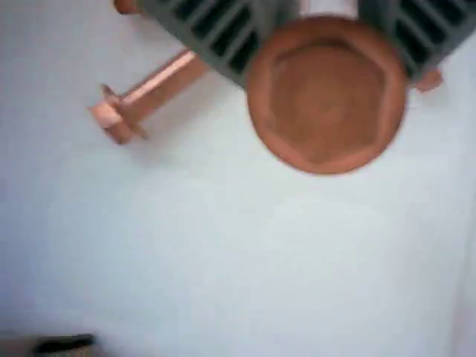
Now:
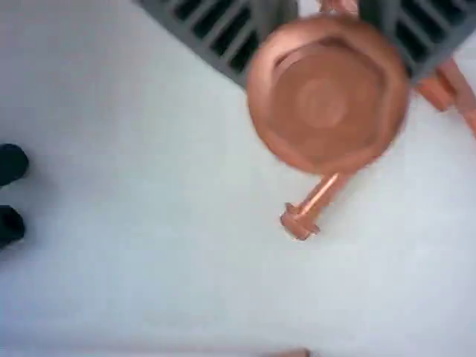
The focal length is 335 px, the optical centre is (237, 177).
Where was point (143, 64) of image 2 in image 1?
out of view
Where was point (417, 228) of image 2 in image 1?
out of view
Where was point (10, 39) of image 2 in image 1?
out of view
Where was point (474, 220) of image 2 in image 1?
out of view
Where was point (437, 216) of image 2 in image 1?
out of view
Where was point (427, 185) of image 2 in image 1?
out of view
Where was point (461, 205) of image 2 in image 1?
out of view
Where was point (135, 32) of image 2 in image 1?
out of view
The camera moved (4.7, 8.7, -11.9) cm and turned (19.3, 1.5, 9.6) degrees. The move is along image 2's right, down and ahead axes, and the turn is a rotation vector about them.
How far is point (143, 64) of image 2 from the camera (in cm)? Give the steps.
Same point in image 1: out of view, so can't triangulate
Estimated depth ≈ 36.3 cm
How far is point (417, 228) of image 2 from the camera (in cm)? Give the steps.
Same point in image 1: out of view, so can't triangulate
Estimated depth ≈ 32.8 cm
